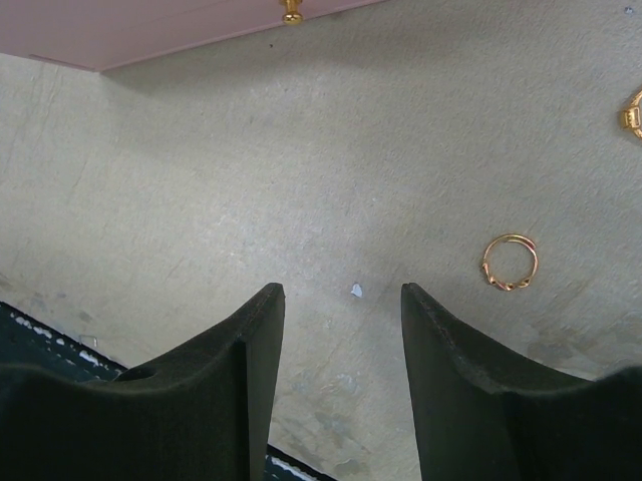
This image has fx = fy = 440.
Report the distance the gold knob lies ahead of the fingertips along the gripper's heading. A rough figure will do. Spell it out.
Seventy-seven millimetres
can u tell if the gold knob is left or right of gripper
Left
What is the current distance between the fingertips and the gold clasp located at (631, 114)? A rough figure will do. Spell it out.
One hundred twelve millimetres
